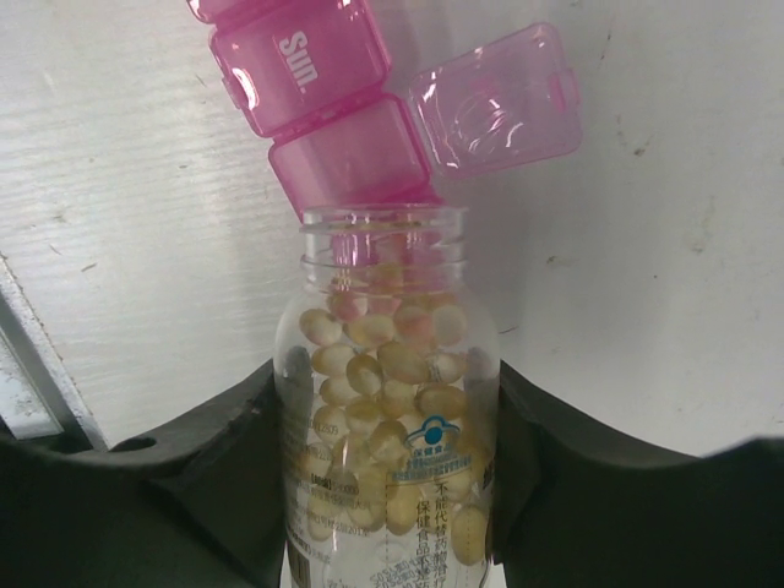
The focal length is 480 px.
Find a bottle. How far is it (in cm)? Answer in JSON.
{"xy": [387, 364], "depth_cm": 8.9}
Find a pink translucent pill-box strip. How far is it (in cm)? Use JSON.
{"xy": [306, 64], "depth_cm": 11.5}
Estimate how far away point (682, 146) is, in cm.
14.7
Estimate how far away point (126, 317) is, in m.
0.169
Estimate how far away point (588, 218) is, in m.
0.156
